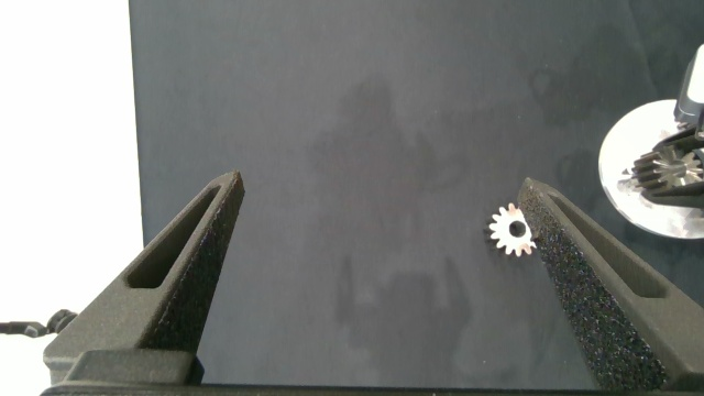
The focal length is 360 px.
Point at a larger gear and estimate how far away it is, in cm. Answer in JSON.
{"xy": [512, 235], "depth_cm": 34.5}
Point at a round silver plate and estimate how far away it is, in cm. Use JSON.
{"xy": [646, 125], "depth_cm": 36.0}
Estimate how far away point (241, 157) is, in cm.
42.4
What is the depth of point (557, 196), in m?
0.11
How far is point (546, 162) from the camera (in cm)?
37.3
